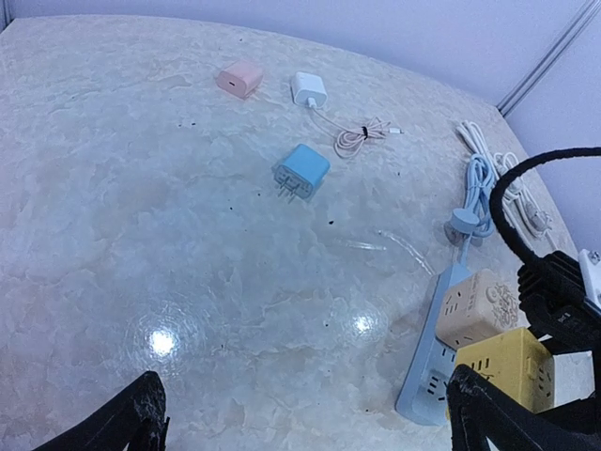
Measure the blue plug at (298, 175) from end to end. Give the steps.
True size ≈ 5.1 cm
Opposite edges: (288, 190), (315, 151)
Apparent size = sqrt((315 - 288)^2 + (190 - 151)^2) = 47 px
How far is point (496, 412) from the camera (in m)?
0.065
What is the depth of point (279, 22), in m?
0.526
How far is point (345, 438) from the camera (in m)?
0.228
